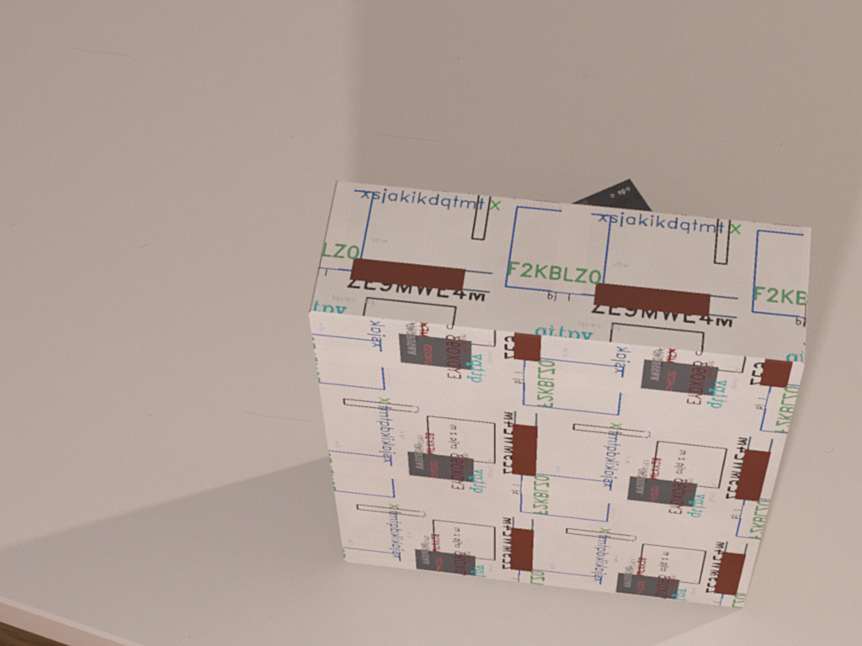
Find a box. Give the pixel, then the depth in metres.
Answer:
(556, 388), 0.749 metres

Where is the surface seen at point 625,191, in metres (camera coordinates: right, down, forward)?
(0.094, -0.063, 0.968)

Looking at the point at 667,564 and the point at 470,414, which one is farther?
the point at 667,564

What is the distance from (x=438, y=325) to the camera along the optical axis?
2.376 feet

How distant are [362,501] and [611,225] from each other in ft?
0.596

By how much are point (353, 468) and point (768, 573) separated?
20.3 centimetres

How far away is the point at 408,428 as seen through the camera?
0.791 m

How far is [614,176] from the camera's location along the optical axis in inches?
40.01

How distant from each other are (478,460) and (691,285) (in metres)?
0.127

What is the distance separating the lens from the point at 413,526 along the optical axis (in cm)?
86.5

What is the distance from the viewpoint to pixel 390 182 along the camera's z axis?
101.8 cm

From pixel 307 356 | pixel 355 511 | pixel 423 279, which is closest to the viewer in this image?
pixel 423 279

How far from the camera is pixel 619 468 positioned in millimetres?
794

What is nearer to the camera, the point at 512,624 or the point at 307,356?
the point at 512,624

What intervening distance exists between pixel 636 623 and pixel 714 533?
76mm

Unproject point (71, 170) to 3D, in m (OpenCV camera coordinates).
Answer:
(-0.184, -0.078, 1.027)

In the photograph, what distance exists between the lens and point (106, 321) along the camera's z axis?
0.978 meters

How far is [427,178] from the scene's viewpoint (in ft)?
3.342
